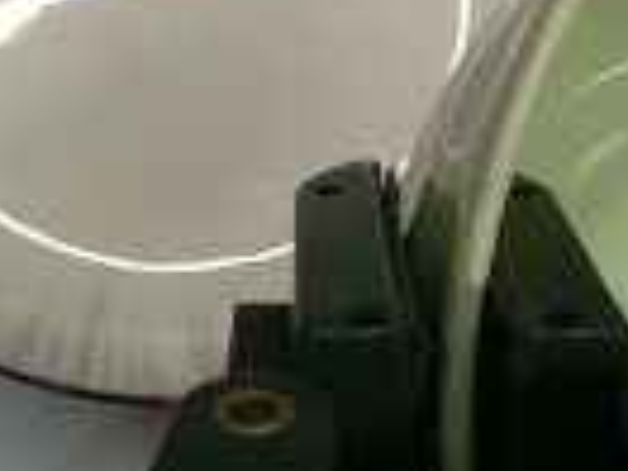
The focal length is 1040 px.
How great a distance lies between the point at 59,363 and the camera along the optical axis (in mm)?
235

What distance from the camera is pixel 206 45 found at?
280 mm

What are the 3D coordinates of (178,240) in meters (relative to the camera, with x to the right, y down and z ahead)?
(-0.035, 0.001, 0.265)

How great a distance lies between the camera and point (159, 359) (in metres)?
0.248

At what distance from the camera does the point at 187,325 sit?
25.6 cm

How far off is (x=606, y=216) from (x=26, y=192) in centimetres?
14.1

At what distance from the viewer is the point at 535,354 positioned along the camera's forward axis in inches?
3.15

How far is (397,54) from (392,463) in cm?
22.6

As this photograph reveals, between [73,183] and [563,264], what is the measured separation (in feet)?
0.613

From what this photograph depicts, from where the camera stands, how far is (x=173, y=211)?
266 millimetres

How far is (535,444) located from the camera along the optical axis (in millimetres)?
81

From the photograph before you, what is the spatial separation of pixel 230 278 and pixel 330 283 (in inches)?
7.06

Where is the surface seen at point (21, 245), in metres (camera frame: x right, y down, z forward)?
(-0.070, 0.002, 0.248)

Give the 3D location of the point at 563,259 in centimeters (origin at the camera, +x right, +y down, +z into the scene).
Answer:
(2.2, 0.2, 9.1)

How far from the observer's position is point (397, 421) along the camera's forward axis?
0.268 ft

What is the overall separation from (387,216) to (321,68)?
18.3 cm

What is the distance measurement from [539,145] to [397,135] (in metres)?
0.114

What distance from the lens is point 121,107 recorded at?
0.878ft
